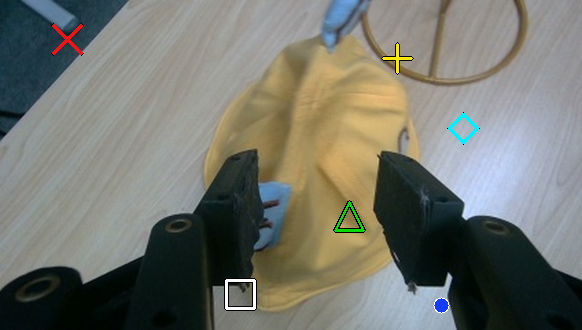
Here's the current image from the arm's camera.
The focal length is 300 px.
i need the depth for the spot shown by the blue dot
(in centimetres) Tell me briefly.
Roughly 23.5 cm.
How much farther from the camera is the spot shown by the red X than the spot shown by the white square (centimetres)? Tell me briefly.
Roughly 84.8 cm.
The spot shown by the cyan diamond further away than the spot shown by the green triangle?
Yes.
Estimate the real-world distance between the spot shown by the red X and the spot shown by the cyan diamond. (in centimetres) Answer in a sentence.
It's about 135.9 cm.
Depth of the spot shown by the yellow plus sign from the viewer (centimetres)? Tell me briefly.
Somewhere near 29.5 cm.
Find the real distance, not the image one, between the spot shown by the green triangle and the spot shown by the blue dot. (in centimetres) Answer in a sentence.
They're about 12.7 cm apart.
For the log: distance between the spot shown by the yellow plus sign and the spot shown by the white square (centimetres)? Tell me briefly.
Somewhere around 26.5 cm.
